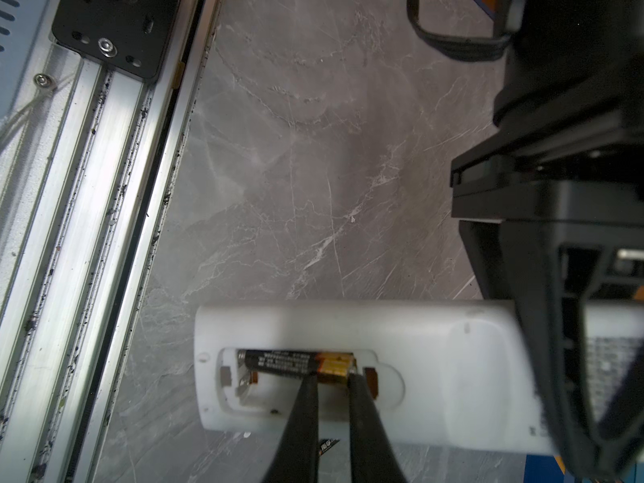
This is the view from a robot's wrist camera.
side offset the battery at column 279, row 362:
2.1 centimeters to the left
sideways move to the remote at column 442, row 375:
3.6 centimeters to the right
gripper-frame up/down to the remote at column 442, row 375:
0.7 centimeters up
